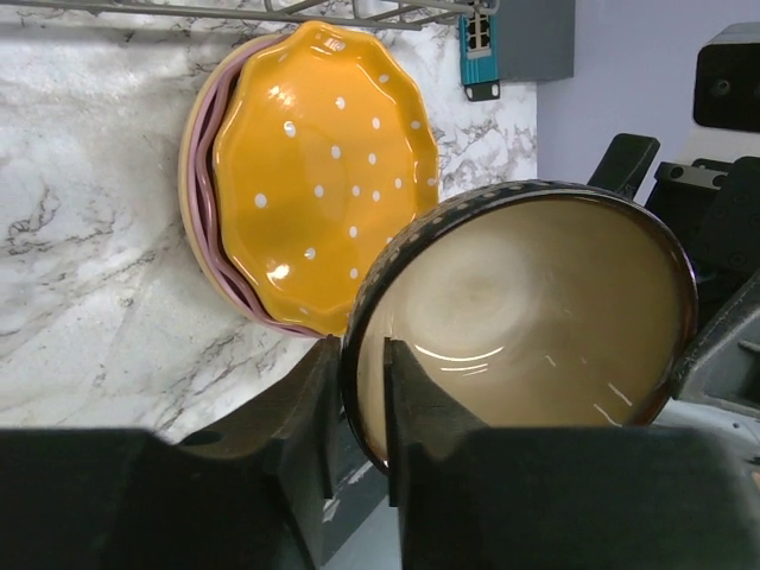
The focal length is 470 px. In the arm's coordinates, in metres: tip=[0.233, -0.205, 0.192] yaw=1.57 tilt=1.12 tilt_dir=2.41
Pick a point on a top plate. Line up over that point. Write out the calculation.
Top plate: at (325, 153)
Where the gripper would land: (110, 300)
Error right in the image ≈ 0.118 m
Error up in the image ≈ 0.086 m
Image right, in the arm's axes = (cos(yaw), sin(yaw)) = (cos(1.57), sin(1.57)) = (0.001, 1.000)
Image up, in the arm's axes = (-sin(yaw), cos(yaw)) = (-1.000, 0.001)
Move = error right × image right + error up × image up = 0.118 × (0.001, 1.000) + 0.086 × (-1.000, 0.001) = (-0.086, 0.118) m
Target = tip + move = (0.233, -0.205) + (-0.086, 0.118) = (0.147, -0.087) m
Distance to move = √((-0.086)² + 0.118²) = 0.146 m
Lined up before the move (within 0.02 m)? 0.146 ≥ 0.02, so no
